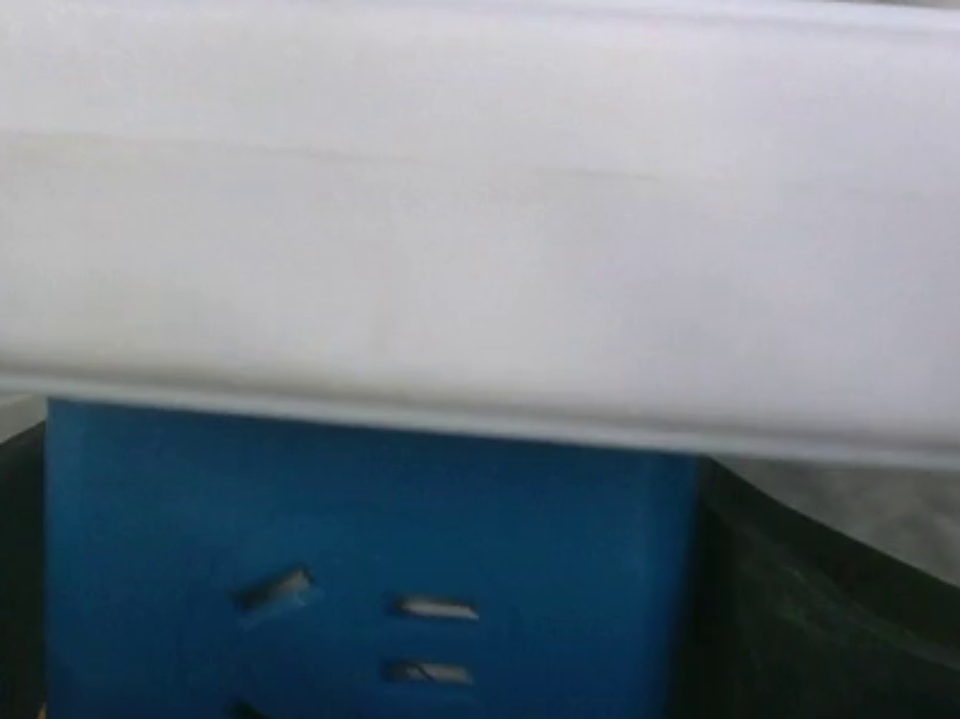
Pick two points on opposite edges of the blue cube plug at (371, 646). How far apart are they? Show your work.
Actual size ≈ 5.6 cm
Edges: (46, 646), (670, 646)
Apparent size = 670 - 46 = 624 px
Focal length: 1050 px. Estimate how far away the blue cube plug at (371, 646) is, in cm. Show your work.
Distance from the camera = focal length × actual size / apparent size = 1050 × 5.6 / 624 = 9.4 cm
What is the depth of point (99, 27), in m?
0.07
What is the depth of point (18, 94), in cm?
6.8
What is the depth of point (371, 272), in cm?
6.8
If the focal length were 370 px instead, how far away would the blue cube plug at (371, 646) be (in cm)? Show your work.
Distance from the camera = focal length × actual size / apparent size = 370 × 5.6 / 624 = 3.3 cm
